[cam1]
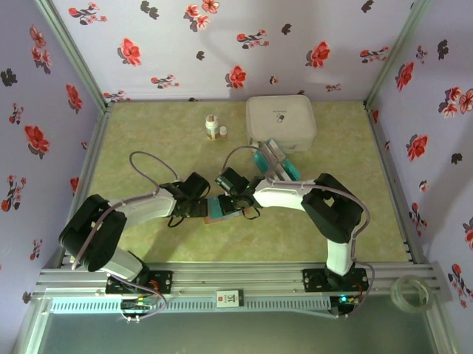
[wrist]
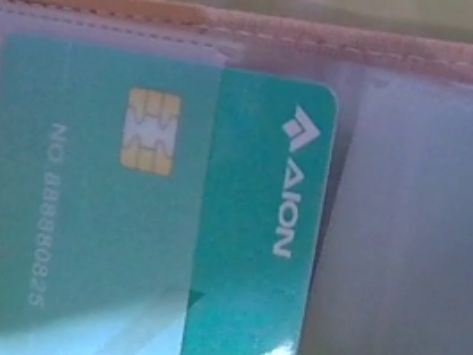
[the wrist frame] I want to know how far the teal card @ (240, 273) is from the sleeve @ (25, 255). About 35 mm.
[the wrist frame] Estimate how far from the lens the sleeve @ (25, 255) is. 112 mm, roughly.
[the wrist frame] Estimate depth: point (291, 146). Roughly 93 mm.
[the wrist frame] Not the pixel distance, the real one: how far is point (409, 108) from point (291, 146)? About 17 mm apart.
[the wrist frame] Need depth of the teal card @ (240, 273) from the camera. 98 mm.
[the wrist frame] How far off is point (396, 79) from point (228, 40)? Estimated: 25 mm.
